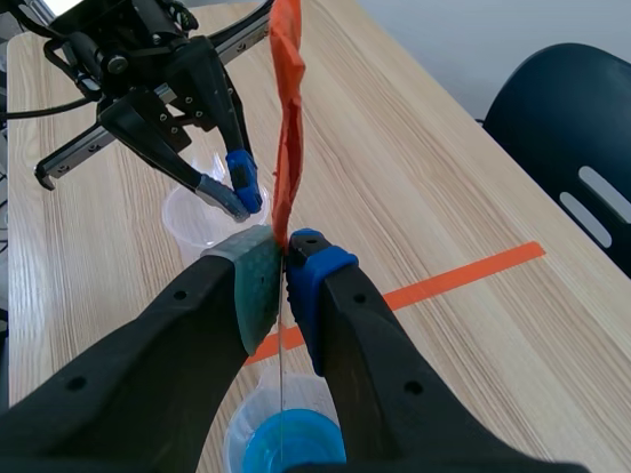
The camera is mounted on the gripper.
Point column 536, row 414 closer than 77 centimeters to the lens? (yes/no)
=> yes
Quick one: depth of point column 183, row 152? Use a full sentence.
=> The estimated depth of point column 183, row 152 from the camera is 56.7 centimeters.
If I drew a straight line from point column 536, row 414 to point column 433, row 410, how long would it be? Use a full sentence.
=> The segment joining point column 536, row 414 and point column 433, row 410 has a length of 38.4 centimeters.
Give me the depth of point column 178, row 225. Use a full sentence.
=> Point column 178, row 225 has a depth from the camera of 40.3 centimeters.
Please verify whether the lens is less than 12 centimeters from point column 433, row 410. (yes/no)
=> yes
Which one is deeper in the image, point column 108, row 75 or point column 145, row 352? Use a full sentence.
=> Of point column 145, row 352 and point column 108, row 75, the one sitting further away is point column 108, row 75.
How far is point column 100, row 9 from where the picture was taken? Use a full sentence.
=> The distance between the lens and point column 100, row 9 is 20.5 centimeters.
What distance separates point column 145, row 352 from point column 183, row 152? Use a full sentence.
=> distance from point column 145, row 352 to point column 183, row 152 is roughly 53.0 centimeters
